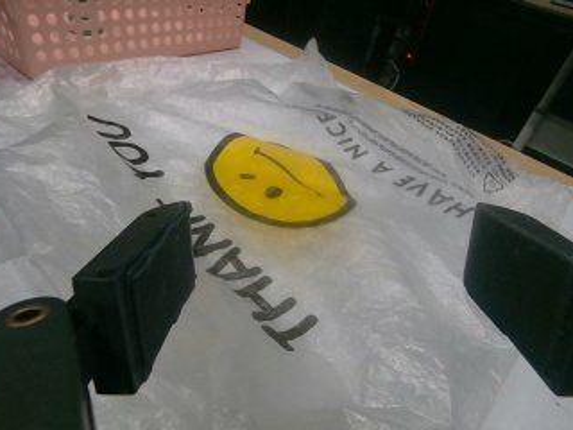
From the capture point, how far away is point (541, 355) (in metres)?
0.075

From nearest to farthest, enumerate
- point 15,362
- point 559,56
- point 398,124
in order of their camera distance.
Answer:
1. point 15,362
2. point 398,124
3. point 559,56

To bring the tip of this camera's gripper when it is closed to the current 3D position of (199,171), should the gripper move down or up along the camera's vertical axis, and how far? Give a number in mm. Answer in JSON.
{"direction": "up", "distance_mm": 39}

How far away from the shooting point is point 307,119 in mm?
332

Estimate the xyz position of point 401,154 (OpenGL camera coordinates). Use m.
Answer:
(0.092, 0.048, -0.306)

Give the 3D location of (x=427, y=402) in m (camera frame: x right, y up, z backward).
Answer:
(0.065, -0.087, -0.178)

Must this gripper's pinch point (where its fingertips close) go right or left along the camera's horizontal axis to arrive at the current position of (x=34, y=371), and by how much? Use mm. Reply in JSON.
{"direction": "left", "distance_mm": 45}

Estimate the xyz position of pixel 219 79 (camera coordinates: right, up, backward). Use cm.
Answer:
(-7.5, 15.2, -44.0)

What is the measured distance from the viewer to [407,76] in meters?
1.990

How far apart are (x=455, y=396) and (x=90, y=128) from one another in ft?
1.054

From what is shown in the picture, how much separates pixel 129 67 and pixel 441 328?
39.5 cm

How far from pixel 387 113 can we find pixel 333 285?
181 mm

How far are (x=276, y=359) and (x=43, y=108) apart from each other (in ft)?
0.976

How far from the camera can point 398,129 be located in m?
0.321

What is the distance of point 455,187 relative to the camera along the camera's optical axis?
0.287 m

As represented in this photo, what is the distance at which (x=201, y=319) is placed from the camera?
0.660ft

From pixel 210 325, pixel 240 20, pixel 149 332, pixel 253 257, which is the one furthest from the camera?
pixel 240 20

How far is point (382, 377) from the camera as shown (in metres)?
0.185

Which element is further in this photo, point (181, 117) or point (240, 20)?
point (240, 20)

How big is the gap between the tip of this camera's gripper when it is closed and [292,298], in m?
0.112

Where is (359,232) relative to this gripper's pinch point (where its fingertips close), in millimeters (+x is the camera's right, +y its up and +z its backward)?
(36, -5, -143)

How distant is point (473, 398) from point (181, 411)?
135 millimetres

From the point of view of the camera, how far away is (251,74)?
45.0 cm

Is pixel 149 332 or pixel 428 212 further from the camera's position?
pixel 428 212

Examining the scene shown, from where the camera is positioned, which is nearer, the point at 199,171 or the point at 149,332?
the point at 149,332

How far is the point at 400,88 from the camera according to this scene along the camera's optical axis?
78.48 inches

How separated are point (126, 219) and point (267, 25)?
140.5 cm
